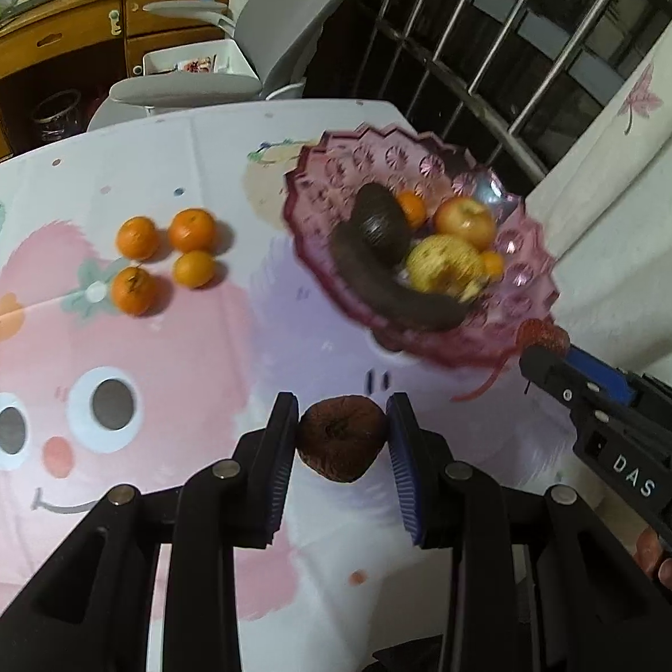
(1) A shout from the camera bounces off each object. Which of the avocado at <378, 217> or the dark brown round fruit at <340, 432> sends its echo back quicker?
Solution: the dark brown round fruit
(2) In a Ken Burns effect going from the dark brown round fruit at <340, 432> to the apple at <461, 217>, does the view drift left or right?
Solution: right
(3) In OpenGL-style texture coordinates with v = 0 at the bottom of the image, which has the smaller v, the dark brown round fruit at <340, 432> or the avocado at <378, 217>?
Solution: the dark brown round fruit
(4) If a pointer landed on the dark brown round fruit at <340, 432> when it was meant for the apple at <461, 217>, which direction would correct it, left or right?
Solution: right
